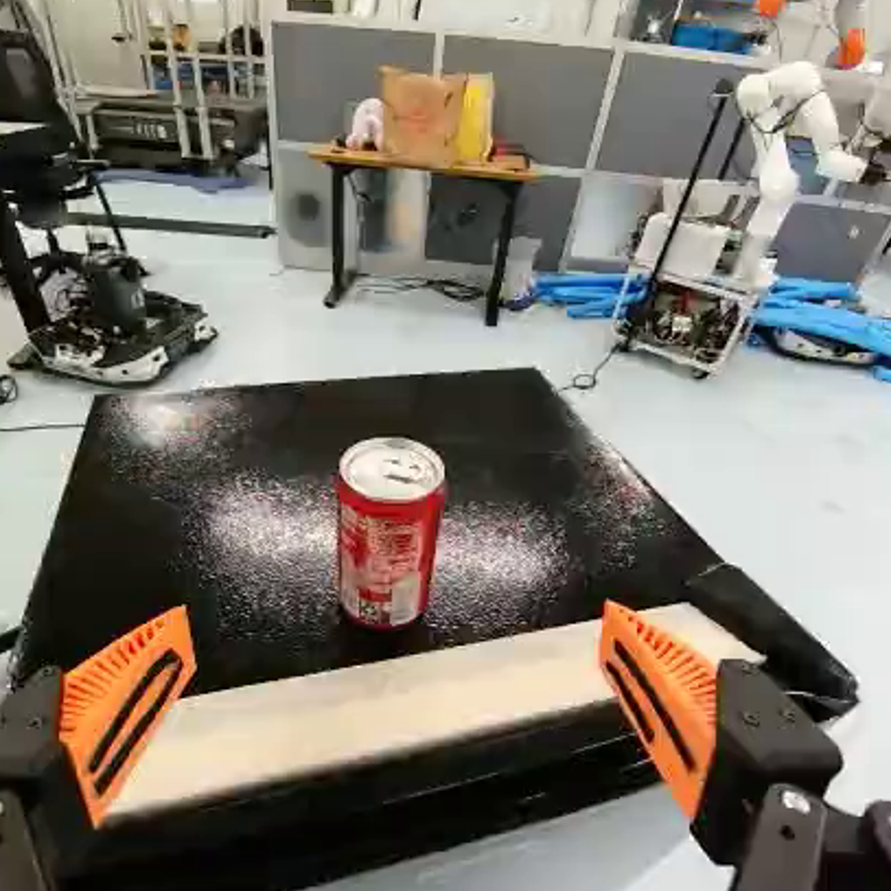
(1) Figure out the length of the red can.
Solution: About 11.0 cm.
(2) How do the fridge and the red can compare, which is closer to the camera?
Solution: That would be the red can.
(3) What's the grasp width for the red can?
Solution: About 5.2 cm across.
